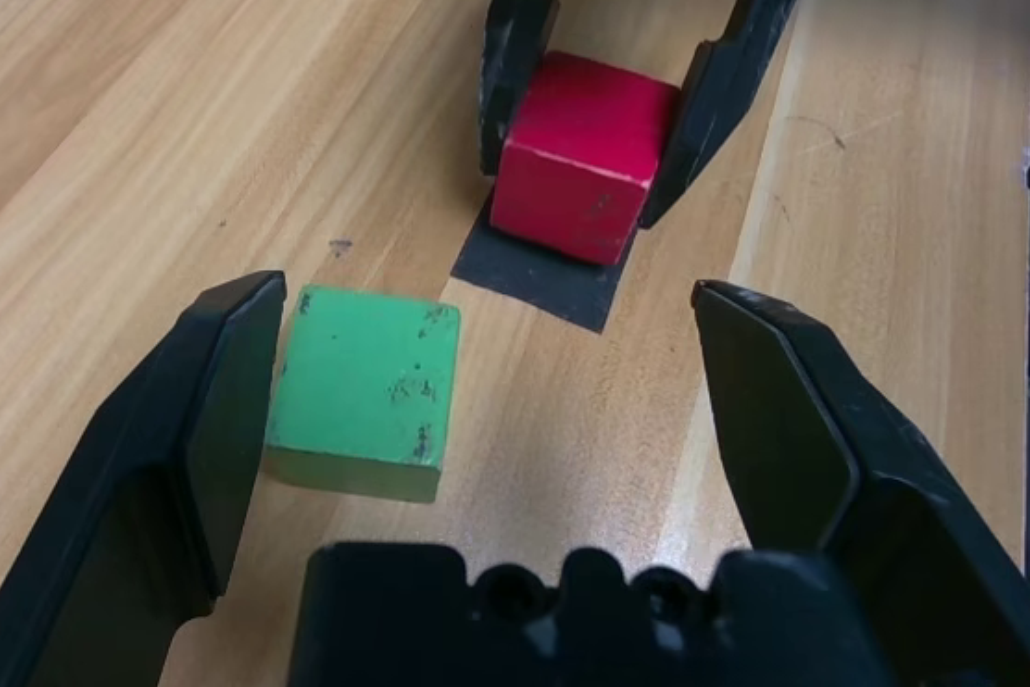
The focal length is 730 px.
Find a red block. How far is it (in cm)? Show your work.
Position in the image: (588, 134)
Endpoints: (550, 247), (610, 67)
Span in the image = √((610 − 550)² + (247 − 67)²) = 190 px
Actual span ≈ 5.3 cm
Depth = focal length × actual span ÷ span in the image = 730 × 5.3 ÷ 190 = 20.4 cm
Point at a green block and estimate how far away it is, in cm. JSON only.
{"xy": [362, 402], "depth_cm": 16.1}
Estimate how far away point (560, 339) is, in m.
0.21
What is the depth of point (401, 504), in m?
0.19
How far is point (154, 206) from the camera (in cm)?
23.0
